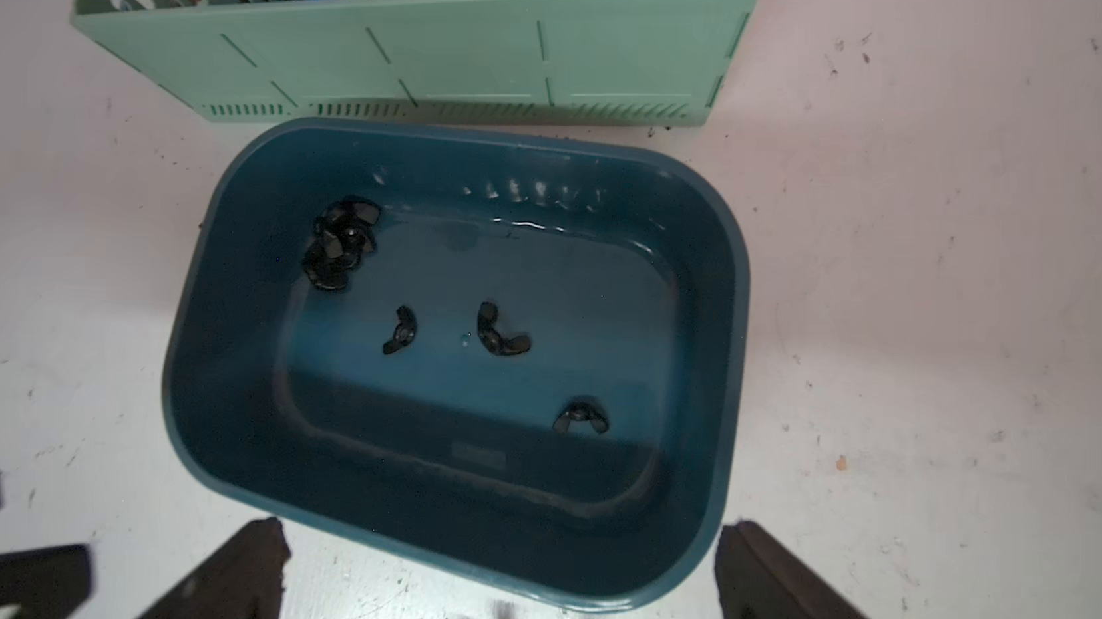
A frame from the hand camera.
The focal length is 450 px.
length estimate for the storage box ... 9.7 in
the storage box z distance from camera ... 6.5 in
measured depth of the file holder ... 8.9 in
